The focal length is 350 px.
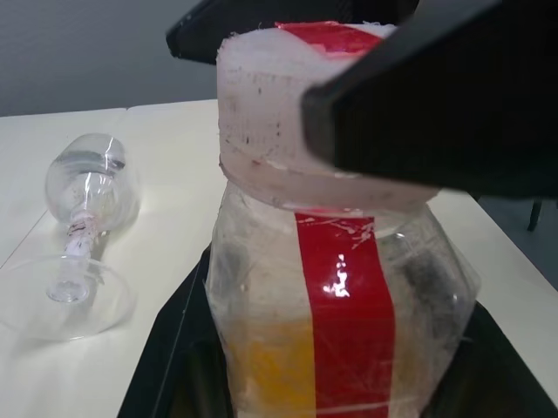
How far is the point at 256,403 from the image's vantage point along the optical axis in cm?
6.0

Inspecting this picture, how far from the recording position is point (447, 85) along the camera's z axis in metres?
0.04

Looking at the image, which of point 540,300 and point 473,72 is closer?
point 473,72

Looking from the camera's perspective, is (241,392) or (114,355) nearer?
(241,392)

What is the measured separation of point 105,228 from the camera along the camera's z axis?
0.896ft

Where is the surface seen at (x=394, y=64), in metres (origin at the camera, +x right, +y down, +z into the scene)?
(0.017, -0.021, 0.049)

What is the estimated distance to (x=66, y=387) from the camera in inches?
7.35

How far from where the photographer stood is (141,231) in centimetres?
29.1

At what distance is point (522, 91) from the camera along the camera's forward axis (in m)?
0.04

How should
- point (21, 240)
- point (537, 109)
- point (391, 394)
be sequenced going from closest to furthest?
point (537, 109) → point (391, 394) → point (21, 240)

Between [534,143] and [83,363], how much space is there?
234mm

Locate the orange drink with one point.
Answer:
[271, 360]

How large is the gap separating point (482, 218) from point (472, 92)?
0.30 metres

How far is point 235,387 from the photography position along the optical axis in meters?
0.06

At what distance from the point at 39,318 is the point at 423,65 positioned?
0.26 metres

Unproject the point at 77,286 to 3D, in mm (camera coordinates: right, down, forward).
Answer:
(-116, 43, 196)

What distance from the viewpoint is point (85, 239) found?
225 mm
